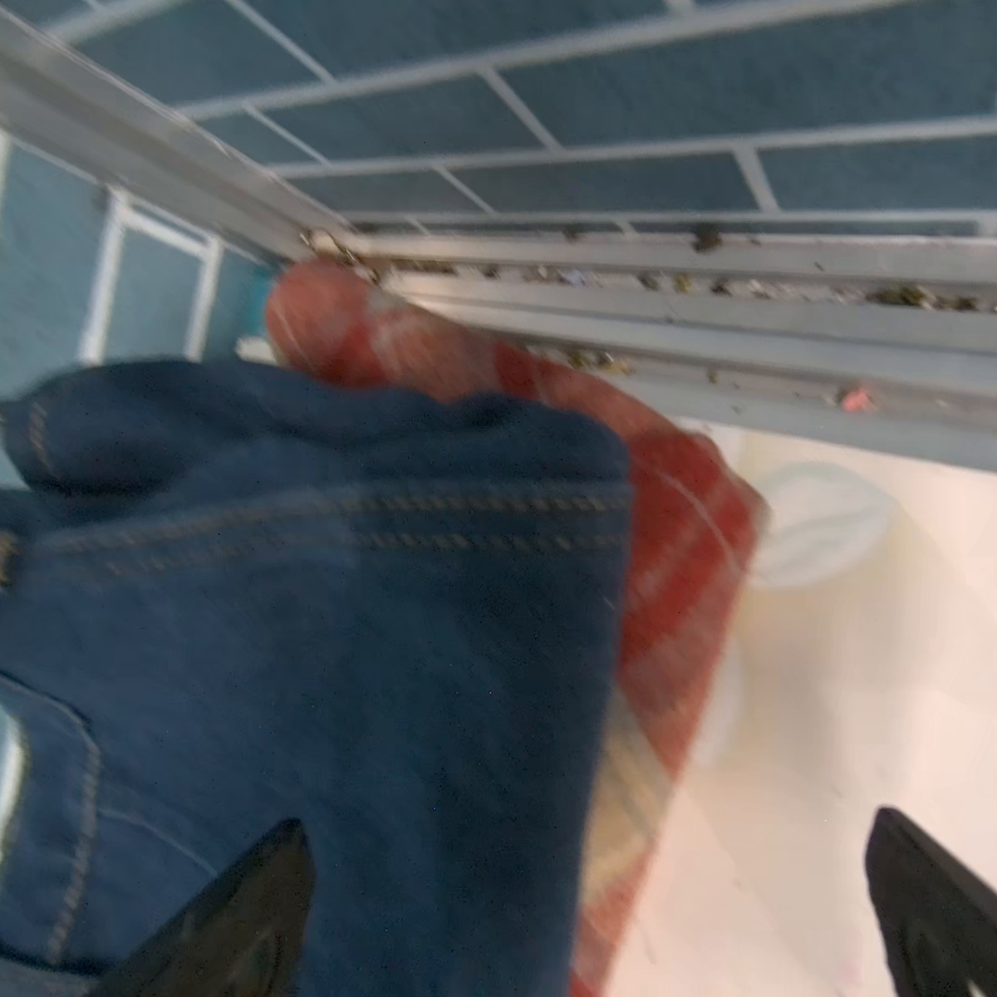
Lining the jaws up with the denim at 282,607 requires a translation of 0.058 meters to the left and 0.023 meters up.
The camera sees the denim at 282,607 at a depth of 0.111 meters.
